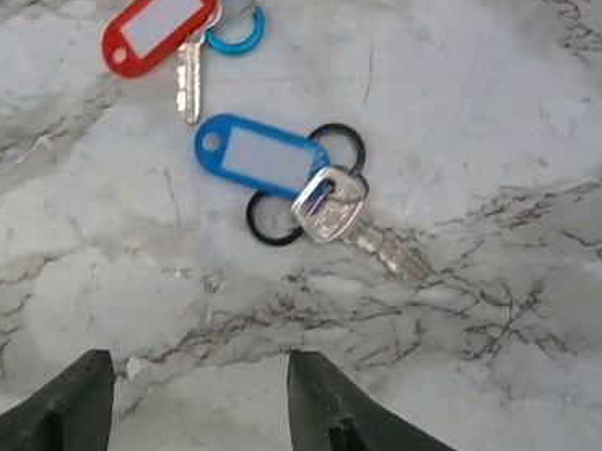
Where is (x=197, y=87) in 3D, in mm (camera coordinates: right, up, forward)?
(-38, 50, 236)

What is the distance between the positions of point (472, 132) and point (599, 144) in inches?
1.72

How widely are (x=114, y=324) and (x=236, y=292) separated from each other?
47 millimetres

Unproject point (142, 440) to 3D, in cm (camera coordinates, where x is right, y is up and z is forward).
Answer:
(-5.9, -8.0, 22.8)

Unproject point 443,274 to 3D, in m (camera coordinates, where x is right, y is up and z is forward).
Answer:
(0.050, -0.018, 0.234)

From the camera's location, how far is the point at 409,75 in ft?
0.78

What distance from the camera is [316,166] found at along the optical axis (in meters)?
0.23

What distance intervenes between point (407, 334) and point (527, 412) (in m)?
0.05

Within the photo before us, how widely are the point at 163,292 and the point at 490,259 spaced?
0.387 feet

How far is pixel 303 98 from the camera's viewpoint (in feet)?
0.78

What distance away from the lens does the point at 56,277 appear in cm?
23.2

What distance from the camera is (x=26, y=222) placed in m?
0.23

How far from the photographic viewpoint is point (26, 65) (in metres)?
0.24

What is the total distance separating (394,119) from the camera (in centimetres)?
23.7

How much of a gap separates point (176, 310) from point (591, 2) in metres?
0.18

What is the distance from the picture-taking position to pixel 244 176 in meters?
0.22

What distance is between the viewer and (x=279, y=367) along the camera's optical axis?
231 millimetres
